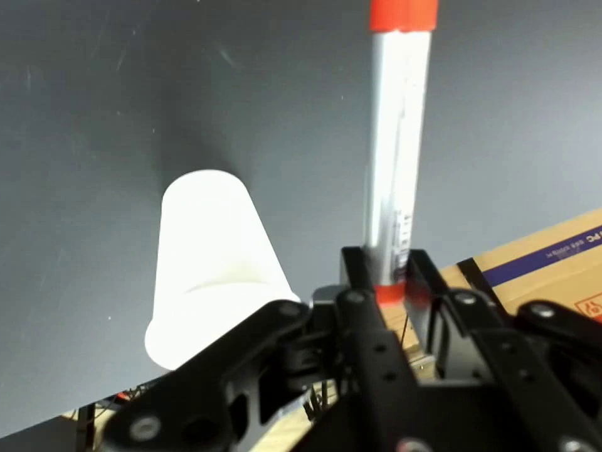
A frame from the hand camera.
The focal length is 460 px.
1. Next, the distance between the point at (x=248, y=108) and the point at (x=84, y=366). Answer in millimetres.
318 millimetres.
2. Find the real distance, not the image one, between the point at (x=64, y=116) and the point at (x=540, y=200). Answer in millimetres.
396 millimetres.
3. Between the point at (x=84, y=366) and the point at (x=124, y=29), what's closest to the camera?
The point at (x=124, y=29).
